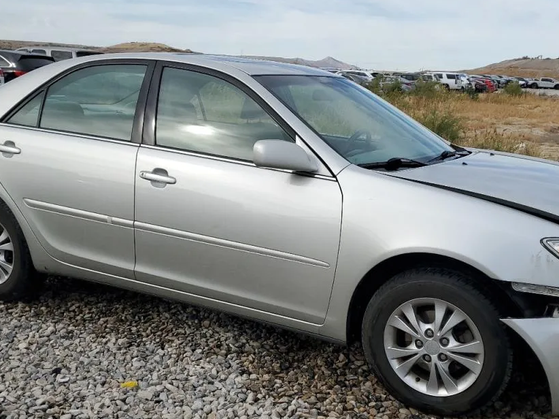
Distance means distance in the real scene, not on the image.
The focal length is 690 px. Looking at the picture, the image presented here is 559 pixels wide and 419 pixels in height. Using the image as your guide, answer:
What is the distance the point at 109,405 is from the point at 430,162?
2130 mm

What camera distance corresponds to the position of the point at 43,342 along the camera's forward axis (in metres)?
4.09

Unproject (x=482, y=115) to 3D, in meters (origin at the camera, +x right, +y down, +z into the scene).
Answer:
(7.19, -3.32, 24.36)

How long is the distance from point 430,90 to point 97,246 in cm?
2011

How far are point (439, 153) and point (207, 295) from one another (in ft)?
5.25

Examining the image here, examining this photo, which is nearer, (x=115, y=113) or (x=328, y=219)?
(x=328, y=219)

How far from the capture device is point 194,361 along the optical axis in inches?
152

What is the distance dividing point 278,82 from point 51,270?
187cm

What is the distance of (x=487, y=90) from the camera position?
44832 millimetres

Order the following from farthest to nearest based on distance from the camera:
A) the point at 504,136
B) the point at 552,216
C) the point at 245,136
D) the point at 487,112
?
the point at 487,112 > the point at 504,136 > the point at 245,136 > the point at 552,216

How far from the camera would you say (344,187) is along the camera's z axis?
330 centimetres

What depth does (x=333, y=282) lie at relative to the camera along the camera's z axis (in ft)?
10.9

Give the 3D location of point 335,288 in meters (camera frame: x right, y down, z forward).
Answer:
(0.27, 0.39, 3.33)

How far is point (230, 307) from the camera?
147 inches

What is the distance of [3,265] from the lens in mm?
4525

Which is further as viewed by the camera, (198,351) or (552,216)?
(198,351)

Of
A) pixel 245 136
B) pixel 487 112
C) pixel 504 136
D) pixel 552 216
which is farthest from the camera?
pixel 487 112

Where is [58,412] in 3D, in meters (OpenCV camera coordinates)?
(-1.08, 0.99, 3.32)

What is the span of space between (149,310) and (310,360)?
1.27 meters

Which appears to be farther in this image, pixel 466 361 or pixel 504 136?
pixel 504 136

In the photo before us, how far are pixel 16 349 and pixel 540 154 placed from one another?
455 inches

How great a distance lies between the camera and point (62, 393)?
3.50 m

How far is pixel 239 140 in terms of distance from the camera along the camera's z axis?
3673 mm
